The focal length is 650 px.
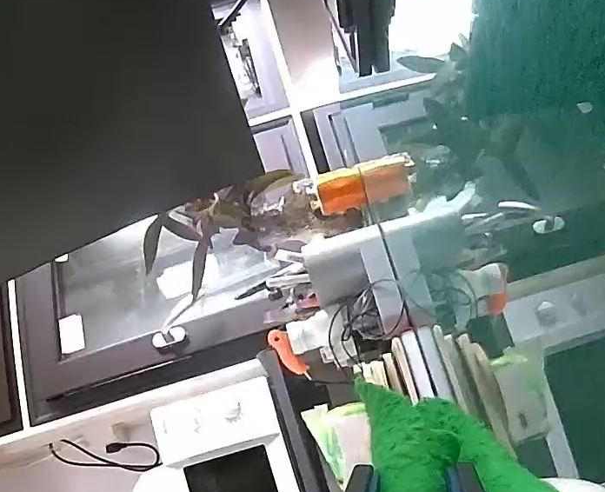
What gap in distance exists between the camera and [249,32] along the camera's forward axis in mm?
1957

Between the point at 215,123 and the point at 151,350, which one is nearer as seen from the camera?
the point at 215,123

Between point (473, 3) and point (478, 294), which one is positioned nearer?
point (473, 3)

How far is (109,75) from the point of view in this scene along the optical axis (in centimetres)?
47.3

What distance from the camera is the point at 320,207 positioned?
2.726 feet

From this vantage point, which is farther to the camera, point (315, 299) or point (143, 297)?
point (143, 297)

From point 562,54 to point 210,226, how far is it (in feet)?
2.548

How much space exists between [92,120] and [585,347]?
42.8 cm

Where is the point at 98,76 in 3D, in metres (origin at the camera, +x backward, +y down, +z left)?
(-0.470, -0.131, 0.158)

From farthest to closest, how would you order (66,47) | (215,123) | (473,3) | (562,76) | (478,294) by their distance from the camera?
(215,123) → (66,47) → (478,294) → (473,3) → (562,76)

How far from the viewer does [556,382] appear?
24.7 cm

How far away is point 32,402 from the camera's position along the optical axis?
4.537ft

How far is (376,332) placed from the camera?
0.739 meters

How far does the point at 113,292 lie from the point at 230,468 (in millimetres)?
538

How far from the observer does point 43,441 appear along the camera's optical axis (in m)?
1.389

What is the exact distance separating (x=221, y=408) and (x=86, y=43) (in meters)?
0.894

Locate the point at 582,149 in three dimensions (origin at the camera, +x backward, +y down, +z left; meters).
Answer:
(-0.173, -0.030, -0.080)

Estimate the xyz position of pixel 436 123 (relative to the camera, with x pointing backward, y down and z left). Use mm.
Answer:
(-336, -66, -70)

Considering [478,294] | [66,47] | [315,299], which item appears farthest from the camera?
[315,299]

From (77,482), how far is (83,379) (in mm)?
272

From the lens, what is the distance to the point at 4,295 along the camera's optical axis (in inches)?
60.34

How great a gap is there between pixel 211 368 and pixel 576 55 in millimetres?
1243

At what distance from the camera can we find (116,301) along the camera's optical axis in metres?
1.471
